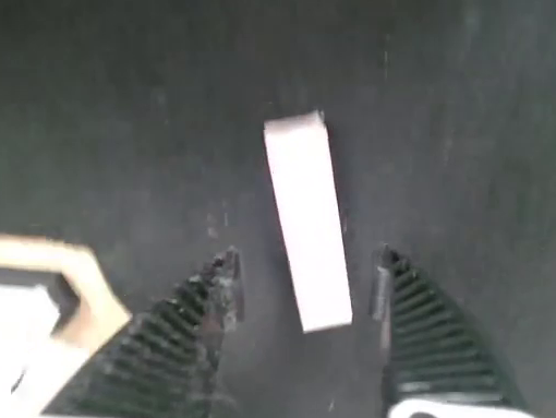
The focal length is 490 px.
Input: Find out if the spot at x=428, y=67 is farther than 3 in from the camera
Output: Yes
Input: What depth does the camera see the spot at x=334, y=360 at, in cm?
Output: 17.9
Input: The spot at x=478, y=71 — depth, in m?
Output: 0.141
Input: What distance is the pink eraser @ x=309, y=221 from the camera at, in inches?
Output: 5.9
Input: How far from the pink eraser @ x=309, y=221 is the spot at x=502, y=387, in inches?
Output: 3.0
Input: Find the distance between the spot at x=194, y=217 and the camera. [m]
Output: 0.152
